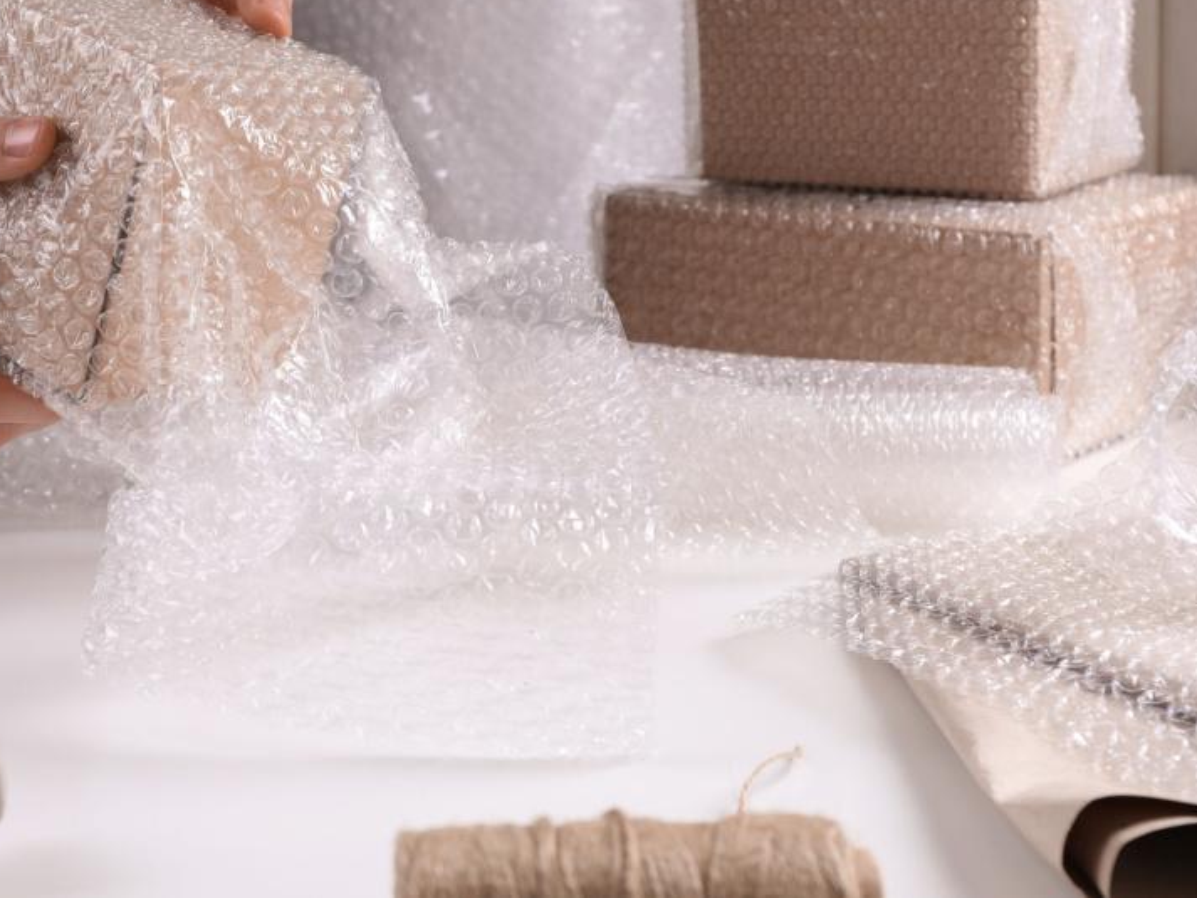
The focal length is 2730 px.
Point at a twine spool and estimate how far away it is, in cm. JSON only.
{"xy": [640, 860], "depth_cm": 72.9}
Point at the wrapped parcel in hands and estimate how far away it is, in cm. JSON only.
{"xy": [131, 163], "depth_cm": 96.0}
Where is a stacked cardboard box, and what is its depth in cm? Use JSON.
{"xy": [924, 178], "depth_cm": 127.2}
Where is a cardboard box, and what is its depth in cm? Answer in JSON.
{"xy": [935, 279], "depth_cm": 122.9}
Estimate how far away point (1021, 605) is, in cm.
92.1
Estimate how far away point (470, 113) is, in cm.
147.8
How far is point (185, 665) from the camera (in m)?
0.947
